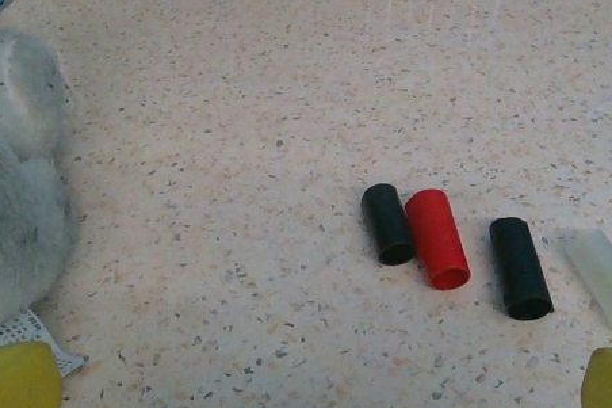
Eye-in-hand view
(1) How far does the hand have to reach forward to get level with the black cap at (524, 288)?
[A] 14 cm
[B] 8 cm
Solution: [B]
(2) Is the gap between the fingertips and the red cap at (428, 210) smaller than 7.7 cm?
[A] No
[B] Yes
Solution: [A]
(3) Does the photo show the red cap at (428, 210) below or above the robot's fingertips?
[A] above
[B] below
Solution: [A]
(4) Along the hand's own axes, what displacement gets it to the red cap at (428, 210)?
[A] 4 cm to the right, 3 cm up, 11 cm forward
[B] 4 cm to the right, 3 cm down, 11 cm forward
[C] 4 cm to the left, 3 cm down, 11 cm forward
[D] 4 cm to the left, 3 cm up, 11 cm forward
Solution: [B]
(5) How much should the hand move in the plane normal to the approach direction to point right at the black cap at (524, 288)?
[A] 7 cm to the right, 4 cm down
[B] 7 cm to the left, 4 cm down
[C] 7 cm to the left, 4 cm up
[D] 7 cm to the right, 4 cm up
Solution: [A]
